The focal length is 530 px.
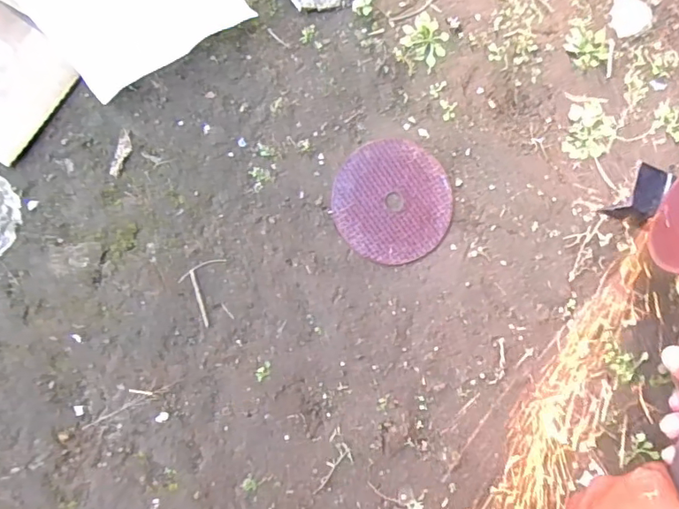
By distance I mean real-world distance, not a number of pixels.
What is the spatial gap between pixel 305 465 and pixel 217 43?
0.340m

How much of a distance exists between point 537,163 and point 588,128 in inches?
2.35

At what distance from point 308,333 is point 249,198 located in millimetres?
118

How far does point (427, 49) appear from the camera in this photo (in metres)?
0.456

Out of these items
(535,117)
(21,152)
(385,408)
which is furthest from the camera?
(535,117)

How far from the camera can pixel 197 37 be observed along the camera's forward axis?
41.0 cm

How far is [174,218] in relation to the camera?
1.331ft

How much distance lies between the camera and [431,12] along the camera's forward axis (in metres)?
0.462

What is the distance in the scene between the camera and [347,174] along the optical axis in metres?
0.439

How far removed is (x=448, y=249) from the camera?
45.6 centimetres

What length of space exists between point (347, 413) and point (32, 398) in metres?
0.236

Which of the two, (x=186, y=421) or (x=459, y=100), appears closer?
(x=186, y=421)

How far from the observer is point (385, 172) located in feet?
1.459

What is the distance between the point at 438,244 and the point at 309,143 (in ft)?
0.450

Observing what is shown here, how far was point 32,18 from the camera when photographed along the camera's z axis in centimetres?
37.7

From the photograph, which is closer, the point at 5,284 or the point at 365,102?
the point at 5,284

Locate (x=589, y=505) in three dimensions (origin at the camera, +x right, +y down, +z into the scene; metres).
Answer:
(0.151, 0.152, 0.326)

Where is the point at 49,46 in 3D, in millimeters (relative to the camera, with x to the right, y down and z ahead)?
(-209, -150, 381)

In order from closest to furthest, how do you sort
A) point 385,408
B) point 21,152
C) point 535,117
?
point 21,152 → point 385,408 → point 535,117

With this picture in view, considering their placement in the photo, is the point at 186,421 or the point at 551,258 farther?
the point at 551,258

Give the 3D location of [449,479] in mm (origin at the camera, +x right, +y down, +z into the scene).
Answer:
(91, 186, 442)

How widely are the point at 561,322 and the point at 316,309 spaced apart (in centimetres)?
21.6

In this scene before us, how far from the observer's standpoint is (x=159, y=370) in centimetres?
40.2
